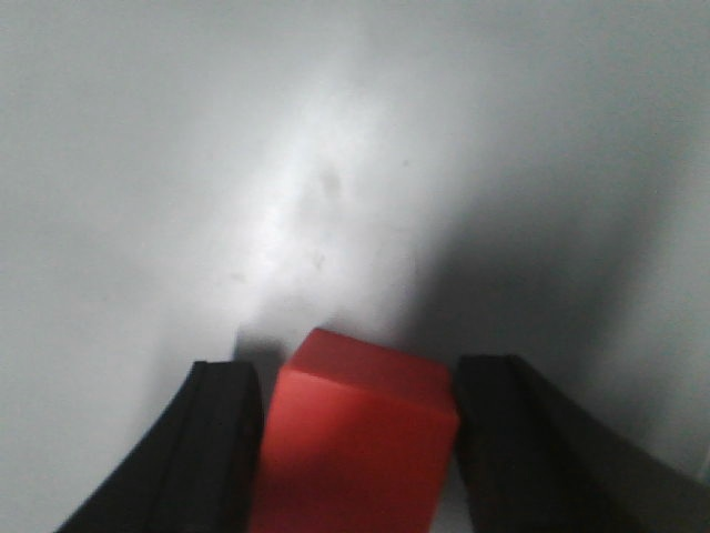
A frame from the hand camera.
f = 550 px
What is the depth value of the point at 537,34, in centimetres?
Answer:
12.9 centimetres, roughly.
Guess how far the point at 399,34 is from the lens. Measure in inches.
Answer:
Around 5.3 inches.
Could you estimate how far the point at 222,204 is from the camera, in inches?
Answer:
Roughly 5.5 inches from the viewpoint.
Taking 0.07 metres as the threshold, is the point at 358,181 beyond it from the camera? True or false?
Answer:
true
